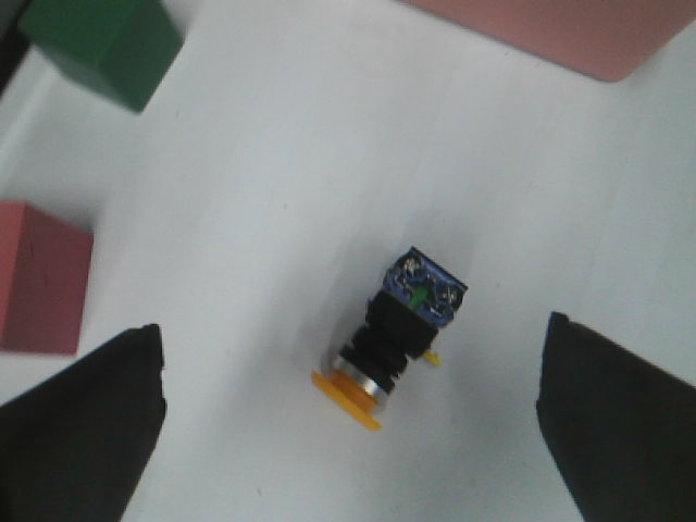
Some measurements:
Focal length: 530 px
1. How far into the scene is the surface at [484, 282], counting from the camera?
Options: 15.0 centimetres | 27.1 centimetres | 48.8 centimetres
27.1 centimetres
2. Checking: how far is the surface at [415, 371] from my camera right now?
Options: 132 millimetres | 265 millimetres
265 millimetres
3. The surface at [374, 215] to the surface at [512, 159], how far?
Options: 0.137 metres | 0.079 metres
0.079 metres
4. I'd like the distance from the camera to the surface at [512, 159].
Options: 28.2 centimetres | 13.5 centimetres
28.2 centimetres
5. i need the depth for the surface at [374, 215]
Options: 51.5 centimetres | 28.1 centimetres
28.1 centimetres
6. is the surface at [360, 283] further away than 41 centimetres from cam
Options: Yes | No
No
